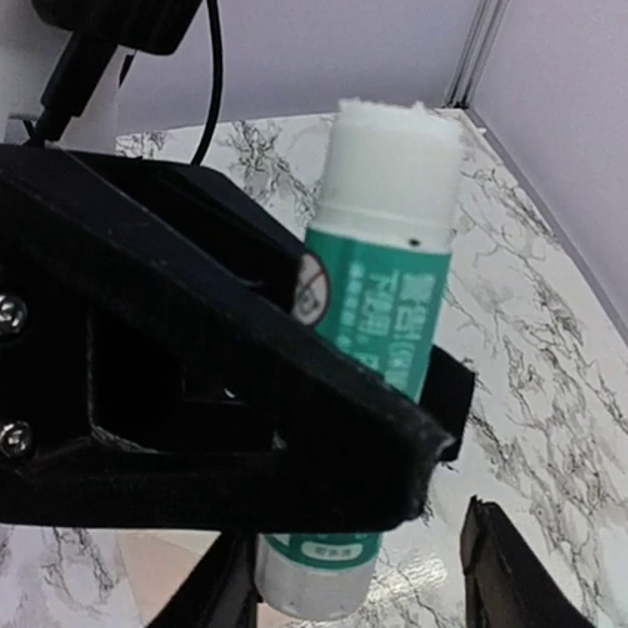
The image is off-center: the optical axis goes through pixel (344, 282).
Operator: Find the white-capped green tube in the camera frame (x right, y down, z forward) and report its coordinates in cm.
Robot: (0.4, -0.2, 5.8)
